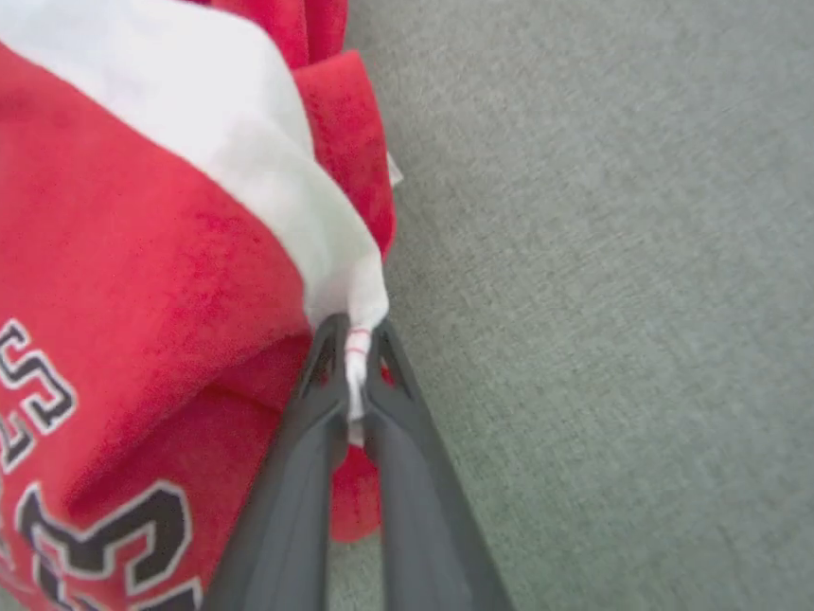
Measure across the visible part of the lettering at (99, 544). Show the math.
True span ≈ 2.4 cm
Opposite edges: (32, 545), (189, 543)
Apparent span = √((189 - 32)² + (545 - 543)²) = 157 px
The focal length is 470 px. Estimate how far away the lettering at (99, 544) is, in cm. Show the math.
Depth = focal length × true span / apparent span = 470 × 2.4 / 157 = 7.2 cm
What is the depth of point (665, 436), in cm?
12.2
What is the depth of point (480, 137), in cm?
14.4
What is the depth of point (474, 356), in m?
0.130
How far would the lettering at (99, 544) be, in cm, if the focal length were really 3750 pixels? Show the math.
Depth = focal length × true span / apparent span = 3750 × 2.4 / 157 = 57.3 cm
